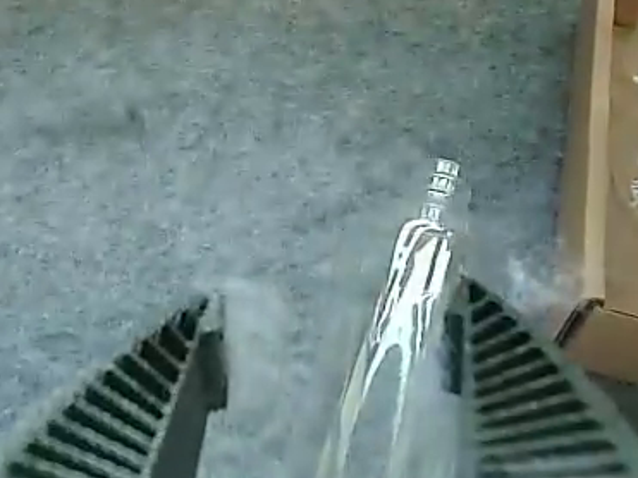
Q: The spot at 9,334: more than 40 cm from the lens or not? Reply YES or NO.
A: NO
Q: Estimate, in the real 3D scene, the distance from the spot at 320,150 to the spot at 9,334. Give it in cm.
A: 12.2 cm
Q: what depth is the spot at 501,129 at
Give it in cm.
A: 28.4 cm
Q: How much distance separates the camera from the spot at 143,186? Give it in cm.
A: 26.9 cm
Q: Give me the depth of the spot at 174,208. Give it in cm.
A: 26.5 cm
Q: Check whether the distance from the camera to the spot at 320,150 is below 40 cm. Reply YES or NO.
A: YES
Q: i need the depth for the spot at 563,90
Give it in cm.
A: 29.3 cm
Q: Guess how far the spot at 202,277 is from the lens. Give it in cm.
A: 25.2 cm
